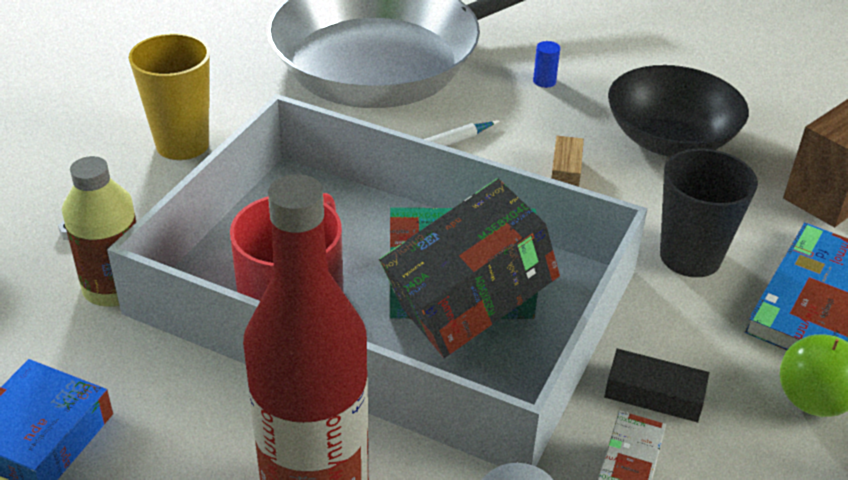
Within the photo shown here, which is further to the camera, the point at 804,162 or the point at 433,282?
the point at 804,162

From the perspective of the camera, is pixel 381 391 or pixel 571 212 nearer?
pixel 381 391

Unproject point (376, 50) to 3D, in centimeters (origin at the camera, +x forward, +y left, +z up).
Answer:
(127.2, 5.5, 22.1)

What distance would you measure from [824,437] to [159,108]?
2.201ft

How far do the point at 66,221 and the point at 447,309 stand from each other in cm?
32.9

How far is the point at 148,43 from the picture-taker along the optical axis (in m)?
1.08

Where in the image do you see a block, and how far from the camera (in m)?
(657, 385), 0.866 m

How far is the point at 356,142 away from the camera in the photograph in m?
1.05

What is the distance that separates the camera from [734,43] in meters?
1.31

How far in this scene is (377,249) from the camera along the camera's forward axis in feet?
3.31

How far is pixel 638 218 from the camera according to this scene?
3.088 feet

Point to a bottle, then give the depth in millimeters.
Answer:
(96, 226), 890 millimeters

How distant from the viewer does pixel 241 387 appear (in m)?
0.88

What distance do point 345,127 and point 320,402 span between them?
0.44 metres

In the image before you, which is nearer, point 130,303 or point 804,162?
point 130,303

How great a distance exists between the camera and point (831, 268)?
98.5cm

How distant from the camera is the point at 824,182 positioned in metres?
1.04

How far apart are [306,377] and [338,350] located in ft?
0.08

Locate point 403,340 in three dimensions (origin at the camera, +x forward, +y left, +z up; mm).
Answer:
(924, 17, -85)
